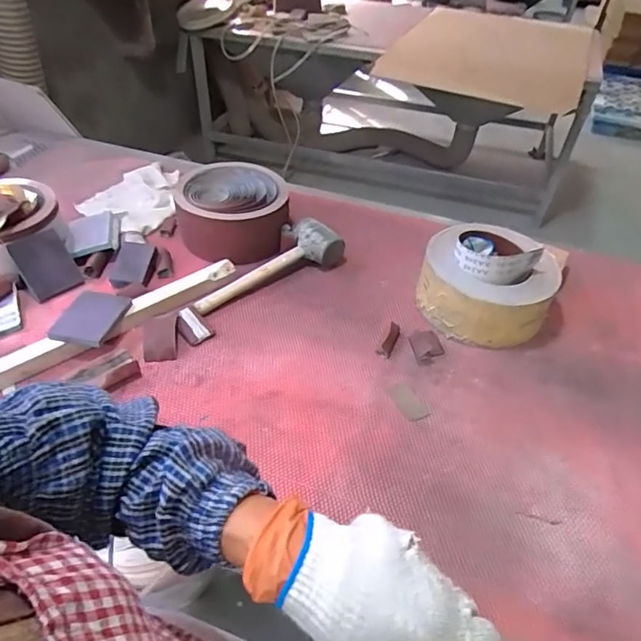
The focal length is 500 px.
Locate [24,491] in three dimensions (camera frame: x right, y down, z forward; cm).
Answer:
(-18.2, 10.5, 30.7)

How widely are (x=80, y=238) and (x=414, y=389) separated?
2.511 feet

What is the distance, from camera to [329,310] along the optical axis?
1.01 m

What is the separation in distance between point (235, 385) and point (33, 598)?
0.65m

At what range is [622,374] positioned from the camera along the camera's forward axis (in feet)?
3.02

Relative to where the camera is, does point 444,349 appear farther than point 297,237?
No

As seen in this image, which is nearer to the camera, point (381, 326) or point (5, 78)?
point (381, 326)

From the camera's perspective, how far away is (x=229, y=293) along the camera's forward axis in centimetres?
103.0

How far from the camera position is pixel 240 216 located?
1.03 meters

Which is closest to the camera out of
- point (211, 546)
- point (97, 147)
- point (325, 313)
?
point (211, 546)

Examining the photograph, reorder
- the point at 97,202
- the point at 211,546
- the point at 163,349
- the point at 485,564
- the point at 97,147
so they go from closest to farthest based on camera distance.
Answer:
1. the point at 211,546
2. the point at 485,564
3. the point at 163,349
4. the point at 97,202
5. the point at 97,147

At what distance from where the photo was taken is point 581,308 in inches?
40.97

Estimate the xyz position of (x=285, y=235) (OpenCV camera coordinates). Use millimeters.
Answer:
(-77, -186, 1094)

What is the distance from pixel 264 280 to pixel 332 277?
15.6 centimetres

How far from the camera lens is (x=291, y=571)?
11.54 inches

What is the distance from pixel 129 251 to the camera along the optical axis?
1.06 metres

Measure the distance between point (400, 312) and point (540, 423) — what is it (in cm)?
32.7

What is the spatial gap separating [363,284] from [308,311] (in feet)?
0.51

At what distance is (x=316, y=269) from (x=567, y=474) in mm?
630

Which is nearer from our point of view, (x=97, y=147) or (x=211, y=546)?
(x=211, y=546)

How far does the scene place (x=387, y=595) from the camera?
0.953 ft

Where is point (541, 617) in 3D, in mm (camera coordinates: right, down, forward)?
(273, 368, 618)

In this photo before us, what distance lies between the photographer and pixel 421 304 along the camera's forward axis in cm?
100.2
